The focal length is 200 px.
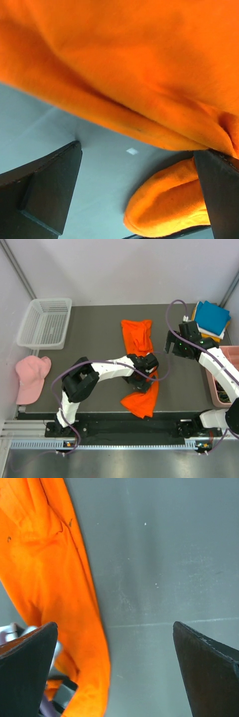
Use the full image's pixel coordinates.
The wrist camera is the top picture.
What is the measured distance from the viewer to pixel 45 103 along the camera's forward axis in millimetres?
133

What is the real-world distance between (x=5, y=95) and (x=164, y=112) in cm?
10.3

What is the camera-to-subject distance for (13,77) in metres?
0.10

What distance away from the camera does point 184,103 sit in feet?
0.35

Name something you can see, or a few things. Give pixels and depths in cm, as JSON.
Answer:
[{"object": "orange cloth", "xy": [162, 65], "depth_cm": 10.0}]

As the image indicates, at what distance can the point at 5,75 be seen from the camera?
0.329ft

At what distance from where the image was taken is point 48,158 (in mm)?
108

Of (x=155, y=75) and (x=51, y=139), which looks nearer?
(x=155, y=75)

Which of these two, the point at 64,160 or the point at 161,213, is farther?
the point at 161,213

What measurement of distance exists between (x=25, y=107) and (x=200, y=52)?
0.12 metres

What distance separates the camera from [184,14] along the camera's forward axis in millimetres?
87

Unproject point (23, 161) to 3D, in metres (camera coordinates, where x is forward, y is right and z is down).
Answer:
(0.172, -0.082, 0.036)

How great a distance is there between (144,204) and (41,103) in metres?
0.12

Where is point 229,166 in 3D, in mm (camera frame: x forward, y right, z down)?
(88, 52, 22)

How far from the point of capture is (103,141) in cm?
15.1

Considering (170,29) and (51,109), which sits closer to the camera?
(170,29)

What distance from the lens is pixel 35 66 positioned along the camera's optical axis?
0.333 ft

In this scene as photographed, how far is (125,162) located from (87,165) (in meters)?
0.03
